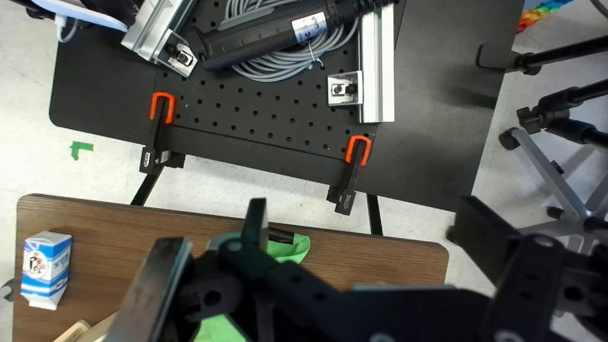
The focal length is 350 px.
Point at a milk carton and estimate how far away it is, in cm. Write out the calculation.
Location: (46, 269)
Opposite edges: (41, 307), (49, 231)
Span in the image = √((49 - 41)² + (307 - 231)²) = 76 px
Actual span ≈ 10.4 cm
Depth = focal length × actual span / span in the image = 350 × 10.4 / 76 = 47.9 cm
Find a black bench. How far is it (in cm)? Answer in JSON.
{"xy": [437, 109], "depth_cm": 47.9}
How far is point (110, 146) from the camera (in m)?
1.150
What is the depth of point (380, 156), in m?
0.486
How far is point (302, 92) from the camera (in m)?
0.467
